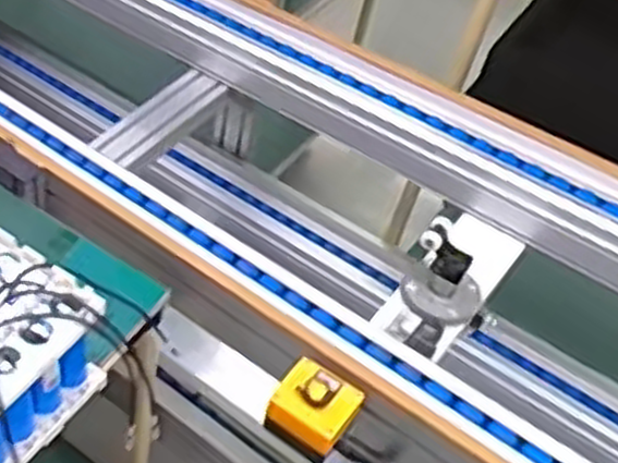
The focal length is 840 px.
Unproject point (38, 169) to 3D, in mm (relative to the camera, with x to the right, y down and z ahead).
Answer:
(-357, -83, 1070)

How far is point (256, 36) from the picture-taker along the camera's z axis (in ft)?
4.63

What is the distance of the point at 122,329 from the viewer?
38.66 inches

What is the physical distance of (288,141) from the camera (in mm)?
2027

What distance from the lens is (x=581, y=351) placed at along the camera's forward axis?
2.30 metres

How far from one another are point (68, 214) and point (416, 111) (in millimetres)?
553

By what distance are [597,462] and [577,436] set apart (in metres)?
0.05

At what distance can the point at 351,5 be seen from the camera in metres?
1.97

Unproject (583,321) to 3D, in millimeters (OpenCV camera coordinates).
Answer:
(653, 223, 2291)

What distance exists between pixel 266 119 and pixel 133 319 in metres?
1.04

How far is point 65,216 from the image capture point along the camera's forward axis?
3.635 ft

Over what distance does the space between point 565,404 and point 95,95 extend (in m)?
1.10

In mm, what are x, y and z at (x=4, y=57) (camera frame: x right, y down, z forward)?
(-648, -377, 1712)

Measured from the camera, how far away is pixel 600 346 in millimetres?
2288

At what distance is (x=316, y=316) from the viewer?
102.9 cm

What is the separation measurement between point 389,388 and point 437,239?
0.765 ft

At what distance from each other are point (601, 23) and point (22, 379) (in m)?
1.73

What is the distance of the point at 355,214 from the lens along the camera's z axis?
7.465ft
